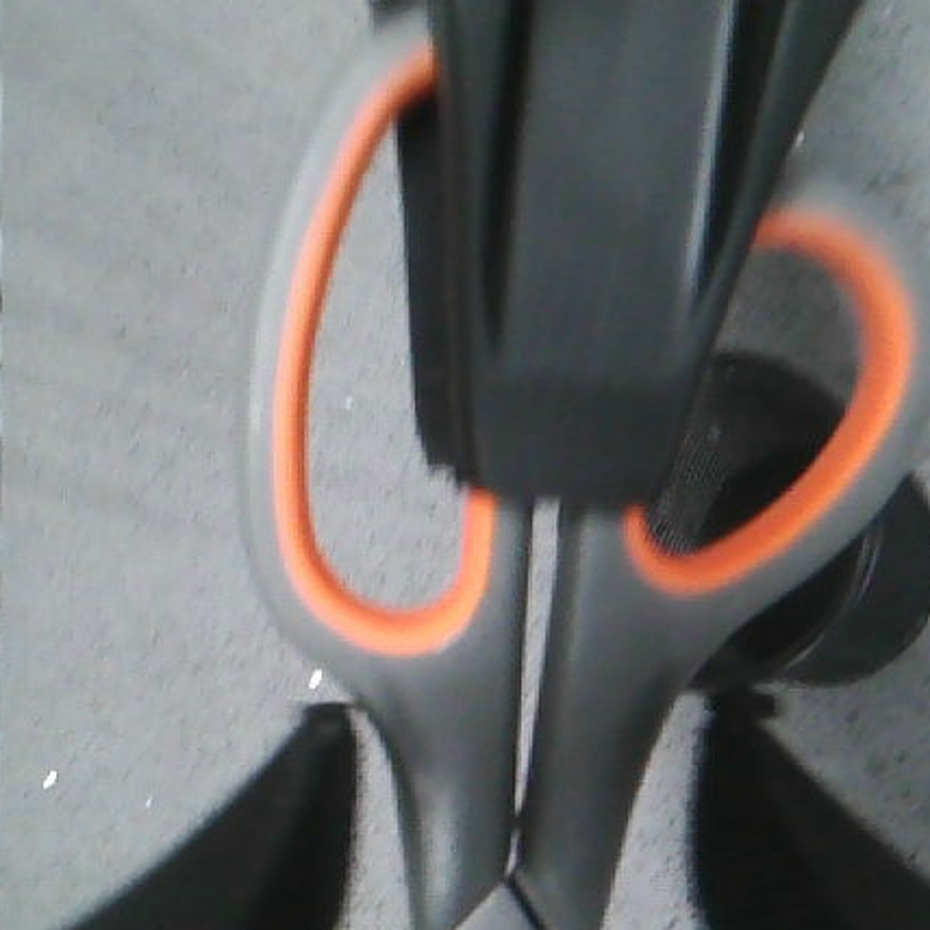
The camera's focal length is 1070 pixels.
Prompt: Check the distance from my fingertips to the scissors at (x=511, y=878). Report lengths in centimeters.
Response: 2.3 cm

